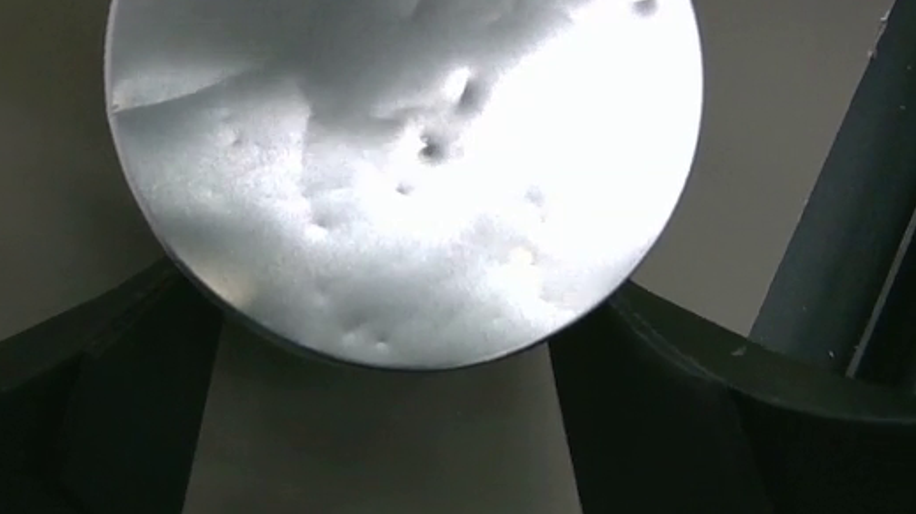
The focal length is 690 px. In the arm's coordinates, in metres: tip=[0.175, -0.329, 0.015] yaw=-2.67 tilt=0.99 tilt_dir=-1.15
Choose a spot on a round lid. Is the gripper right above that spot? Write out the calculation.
Round lid: pixel (406, 68)
Spot straight below the gripper: (378, 254)
Gap right in the image ≈ 0.000 m
Gap up in the image ≈ 0.024 m
Image right, in the arm's axes = (cos(yaw), sin(yaw)) = (cos(-2.67), sin(-2.67)) = (-0.891, -0.454)
Image up, in the arm's axes = (-sin(yaw), cos(yaw)) = (0.454, -0.891)
Move = gap right * image right + gap up * image up = 0.000 * (-0.891, -0.454) + 0.024 * (0.454, -0.891) = (0.011, -0.021) m
Target = tip + move = (0.175, -0.329) + (0.011, -0.021) = (0.186, -0.350) m
Distance to move = sqrt(0.011^2 + (-0.021)^2) = 0.024 m
Lined up (within 0.02 m)? 0.024 >= 0.02, so no
